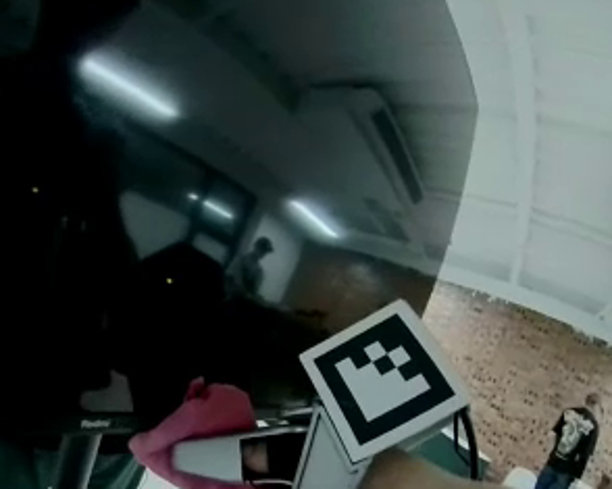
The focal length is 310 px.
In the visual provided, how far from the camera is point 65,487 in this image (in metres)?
0.229

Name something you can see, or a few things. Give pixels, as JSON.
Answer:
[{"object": "person", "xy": [579, 431]}, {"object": "cloth", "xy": [188, 429]}]

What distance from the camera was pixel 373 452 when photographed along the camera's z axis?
14.5 centimetres

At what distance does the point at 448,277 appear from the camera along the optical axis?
4508 mm

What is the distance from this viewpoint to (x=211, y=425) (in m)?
0.187
